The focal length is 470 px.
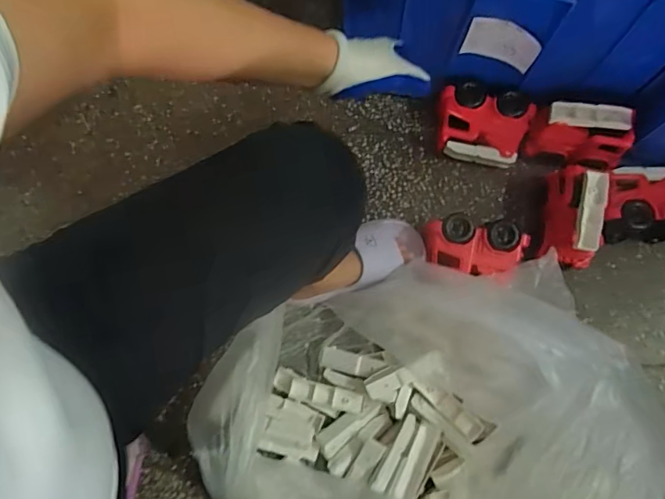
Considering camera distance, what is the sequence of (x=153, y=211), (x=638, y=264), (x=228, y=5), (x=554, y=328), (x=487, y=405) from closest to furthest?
(x=228, y=5) → (x=153, y=211) → (x=554, y=328) → (x=487, y=405) → (x=638, y=264)

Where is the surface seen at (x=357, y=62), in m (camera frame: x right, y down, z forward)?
(0.024, -0.178, 0.447)

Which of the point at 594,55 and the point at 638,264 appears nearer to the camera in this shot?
the point at 594,55

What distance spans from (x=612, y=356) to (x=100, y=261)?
0.578m

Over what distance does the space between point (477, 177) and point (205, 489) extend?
2.223 ft

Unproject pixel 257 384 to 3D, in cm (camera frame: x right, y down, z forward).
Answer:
(-10.9, 19.7, 68.3)

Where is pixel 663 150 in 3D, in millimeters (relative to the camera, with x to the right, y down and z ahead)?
(521, -156, 737)

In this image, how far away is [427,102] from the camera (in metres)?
0.844

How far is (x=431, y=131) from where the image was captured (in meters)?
0.846

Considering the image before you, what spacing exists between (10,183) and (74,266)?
55.8cm

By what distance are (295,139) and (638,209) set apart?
570 mm

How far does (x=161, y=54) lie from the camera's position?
33.5cm

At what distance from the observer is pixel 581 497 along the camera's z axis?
1.712 feet

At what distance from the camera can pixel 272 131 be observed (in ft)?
1.452

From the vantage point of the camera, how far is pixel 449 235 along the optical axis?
2.335 ft

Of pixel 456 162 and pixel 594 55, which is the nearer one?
pixel 594 55

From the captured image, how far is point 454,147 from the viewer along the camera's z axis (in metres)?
0.789

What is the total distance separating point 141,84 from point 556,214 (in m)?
0.765

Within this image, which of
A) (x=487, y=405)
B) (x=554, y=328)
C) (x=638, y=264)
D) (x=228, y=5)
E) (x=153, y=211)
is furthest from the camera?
(x=638, y=264)

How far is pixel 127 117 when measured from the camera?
0.868 metres

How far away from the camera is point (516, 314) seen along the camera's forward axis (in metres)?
0.624

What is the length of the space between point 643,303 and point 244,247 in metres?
0.671

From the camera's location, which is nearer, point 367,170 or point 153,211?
point 153,211
